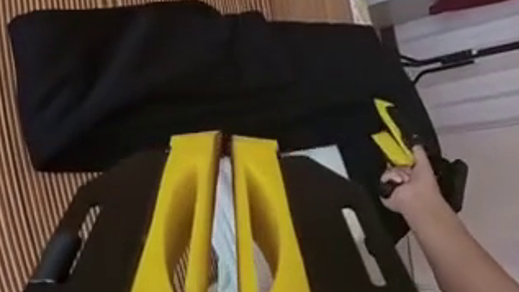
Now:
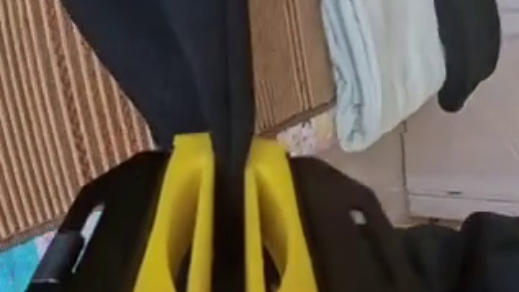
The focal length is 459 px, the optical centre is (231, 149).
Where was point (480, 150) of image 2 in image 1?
[490, 242]
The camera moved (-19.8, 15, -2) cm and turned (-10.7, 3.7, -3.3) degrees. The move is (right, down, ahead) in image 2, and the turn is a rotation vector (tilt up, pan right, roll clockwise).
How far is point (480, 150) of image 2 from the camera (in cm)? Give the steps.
In image 1: (490, 242)
Lens distortion: too large to triangulate
Depth by eye ≈ 246.0 cm
